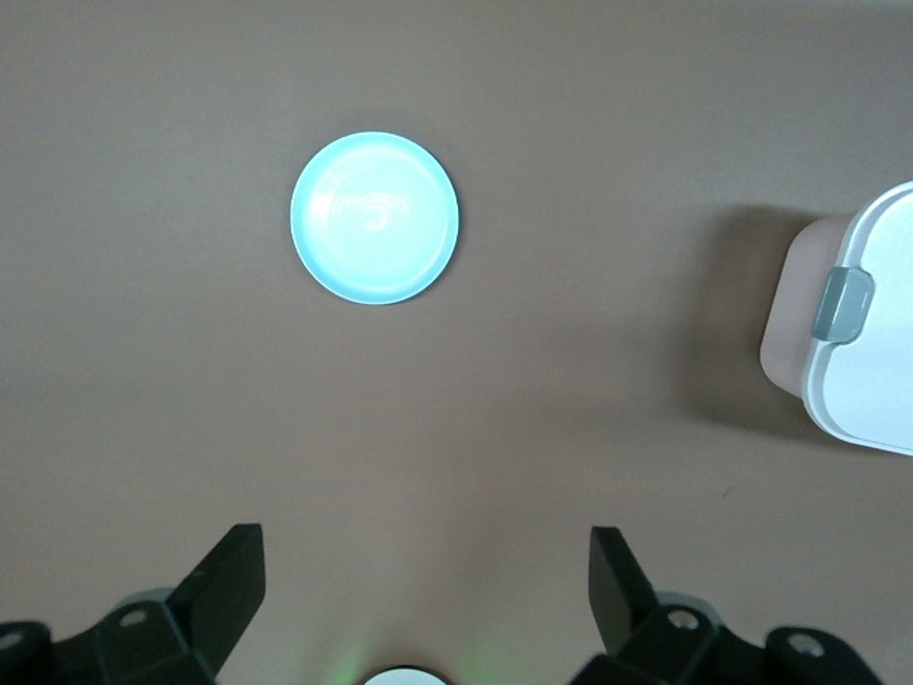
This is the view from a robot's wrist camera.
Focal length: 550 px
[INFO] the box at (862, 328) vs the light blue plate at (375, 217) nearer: box
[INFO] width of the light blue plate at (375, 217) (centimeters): 19
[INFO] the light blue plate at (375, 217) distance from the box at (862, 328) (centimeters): 48
